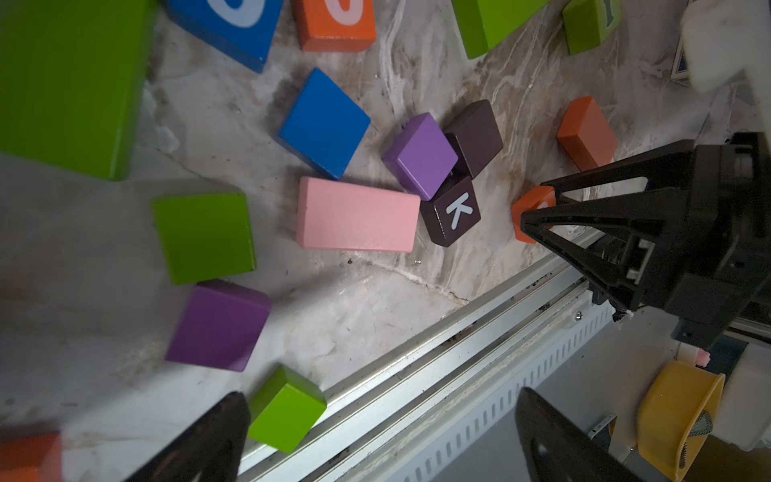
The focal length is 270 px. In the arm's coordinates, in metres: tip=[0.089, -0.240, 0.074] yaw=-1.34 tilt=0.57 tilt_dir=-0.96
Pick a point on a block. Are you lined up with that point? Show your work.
Block: pixel (349, 216)
Spot straight below the gripper: (321, 319)
Gap right in the image ≈ 0.012 m
Gap up in the image ≈ 0.055 m
Image right, in the arm's axes = (cos(yaw), sin(yaw)) = (cos(-1.34), sin(-1.34)) = (0.229, -0.973)
Image up, in the arm's axes = (-sin(yaw), cos(yaw)) = (0.973, 0.229)
Move = gap right · image right + gap up · image up = 0.012 · (0.229, -0.973) + 0.055 · (0.973, 0.229) = (0.056, 0.001) m
New position = tip + move = (0.089, -0.240) + (0.056, 0.001) = (0.145, -0.239) m
Distance to move = √(0.056² + 0.001²) = 0.056 m
Lined up (within 0.02 m)? 0.056 ≥ 0.02, so no
